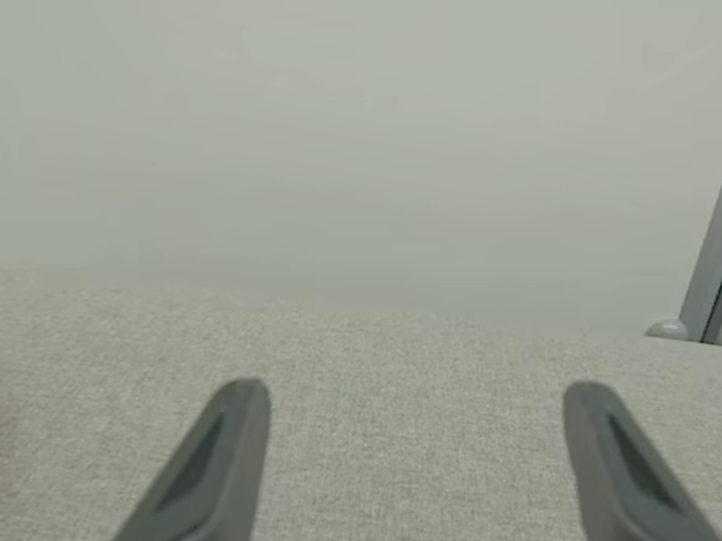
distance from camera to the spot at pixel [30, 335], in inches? The distance between the lens and the spot at pixel [30, 335] is 14.5 inches.
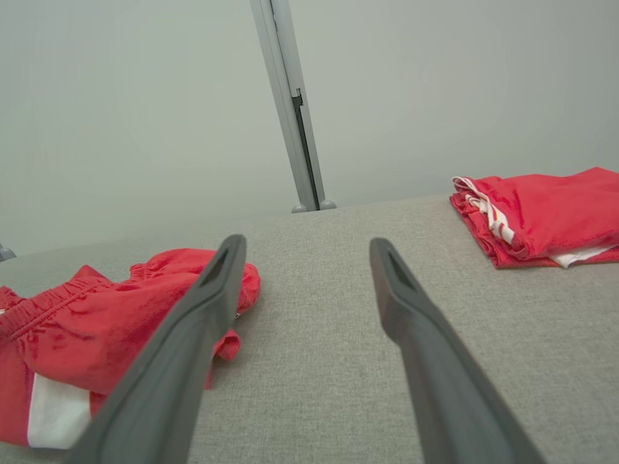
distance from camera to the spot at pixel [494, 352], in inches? The distance between the lens and the spot at pixel [494, 352] is 8.3 inches.
